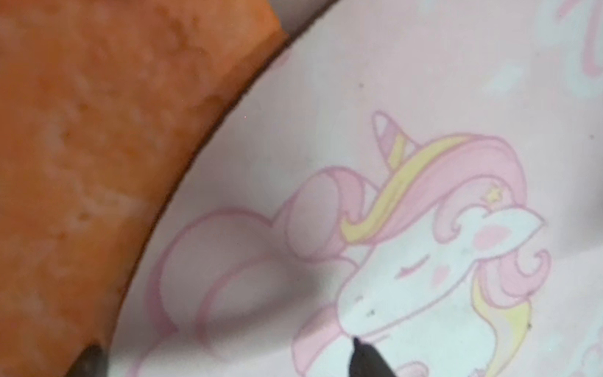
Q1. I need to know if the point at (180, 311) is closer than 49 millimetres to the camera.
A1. Nope

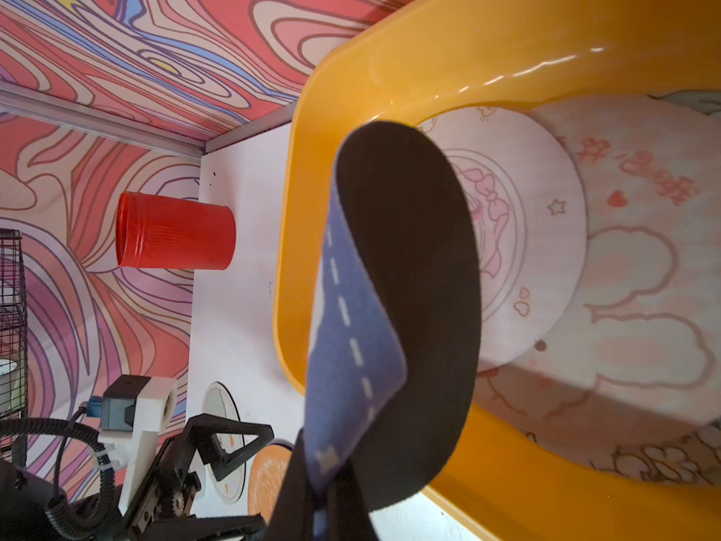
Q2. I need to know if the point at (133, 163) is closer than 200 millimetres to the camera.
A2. Nope

